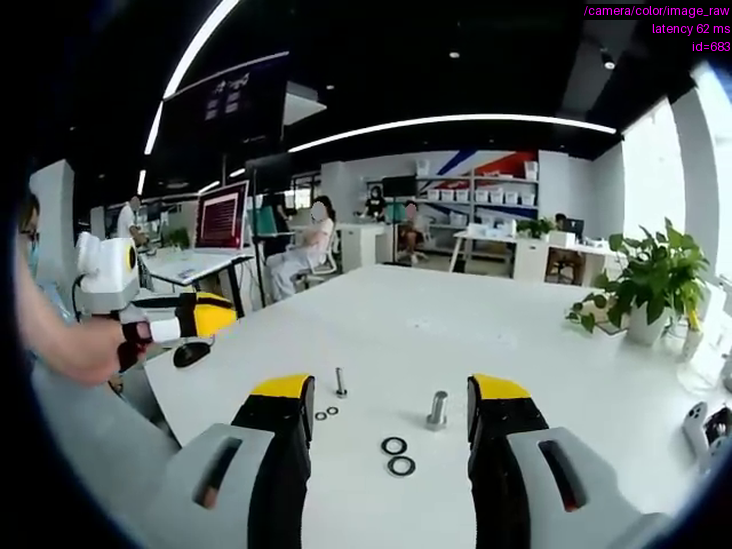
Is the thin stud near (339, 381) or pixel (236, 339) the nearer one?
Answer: The thin stud near (339, 381).
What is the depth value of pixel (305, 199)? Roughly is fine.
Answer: 548 cm.
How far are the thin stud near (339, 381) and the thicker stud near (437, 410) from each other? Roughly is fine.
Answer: 16 cm.
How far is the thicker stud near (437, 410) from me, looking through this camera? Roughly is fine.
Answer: 26 cm.
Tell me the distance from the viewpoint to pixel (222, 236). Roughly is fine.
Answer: 77 cm.
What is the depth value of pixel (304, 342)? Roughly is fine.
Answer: 51 cm.
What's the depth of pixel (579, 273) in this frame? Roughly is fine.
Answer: 306 cm.
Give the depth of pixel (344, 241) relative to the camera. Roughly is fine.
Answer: 403 cm.
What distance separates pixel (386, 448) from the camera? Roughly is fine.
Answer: 25 cm.
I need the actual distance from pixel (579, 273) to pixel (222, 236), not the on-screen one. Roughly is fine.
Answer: 459 cm.
